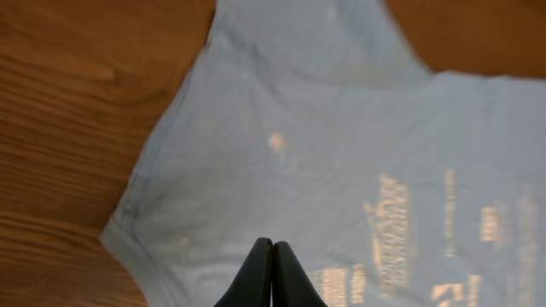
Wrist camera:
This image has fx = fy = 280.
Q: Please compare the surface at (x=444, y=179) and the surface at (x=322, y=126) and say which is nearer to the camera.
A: The surface at (x=322, y=126).
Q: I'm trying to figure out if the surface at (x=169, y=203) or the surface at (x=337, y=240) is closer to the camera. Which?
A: The surface at (x=169, y=203).
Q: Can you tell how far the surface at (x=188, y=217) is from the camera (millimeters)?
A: 229 mm.
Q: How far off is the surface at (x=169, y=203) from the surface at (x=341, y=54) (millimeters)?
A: 203 mm.
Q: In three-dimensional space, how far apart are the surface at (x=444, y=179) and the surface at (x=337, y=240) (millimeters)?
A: 143 mm.
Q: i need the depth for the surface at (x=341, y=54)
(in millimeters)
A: 260 mm.
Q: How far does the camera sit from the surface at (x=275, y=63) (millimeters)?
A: 243 mm.
